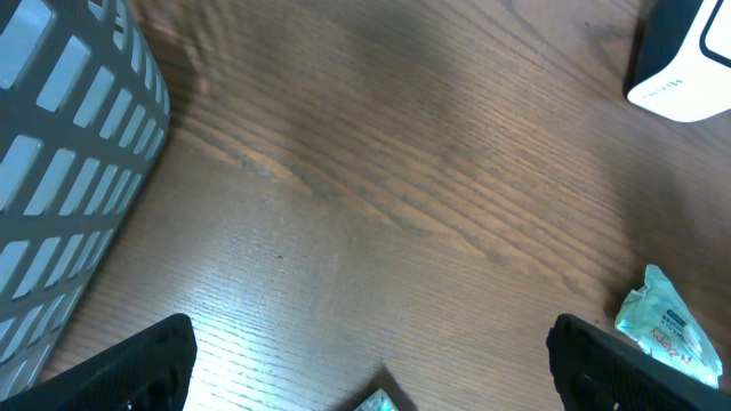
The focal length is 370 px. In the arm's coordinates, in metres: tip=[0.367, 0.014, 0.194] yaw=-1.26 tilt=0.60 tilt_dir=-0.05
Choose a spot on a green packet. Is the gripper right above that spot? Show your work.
Green packet: pixel (656, 321)
Where the gripper would land: (305, 271)
Error right in the image ≈ 0.308 m
Error up in the image ≈ -0.043 m
Image right, in the arm's axes = (cos(yaw), sin(yaw)) = (cos(-1.26), sin(-1.26)) = (0.306, -0.952)
Image up, in the arm's axes = (-sin(yaw), cos(yaw)) = (0.952, 0.306)
Move = error right × image right + error up × image up = 0.308 × (0.306, -0.952) + (-0.043) × (0.952, 0.306) = (0.053, -0.306) m
New position = tip + move = (0.367, 0.014) + (0.053, -0.306) = (0.420, -0.292) m
Distance to move = √(0.053² + (-0.306)²) = 0.311 m
Lined up (within 0.02 m)? 0.311 ≥ 0.02, so no
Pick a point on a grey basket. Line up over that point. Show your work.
Grey basket: pixel (85, 101)
Where the gripper would land: (305, 271)
Error right in the image ≈ -0.093 m
Error up in the image ≈ 0.074 m
Image right, in the arm's axes = (cos(yaw), sin(yaw)) = (cos(-1.26), sin(-1.26)) = (0.306, -0.952)
Image up, in the arm's axes = (-sin(yaw), cos(yaw)) = (0.952, 0.306)
Move = error right × image right + error up × image up = -0.093 × (0.306, -0.952) + 0.074 × (0.952, 0.306) = (0.042, 0.111) m
New position = tip + move = (0.367, 0.014) + (0.042, 0.111) = (0.409, 0.125) m
Distance to move = √(0.042² + 0.111²) = 0.119 m
Already lined up (within 0.02 m)? 0.119 ≥ 0.02, so no
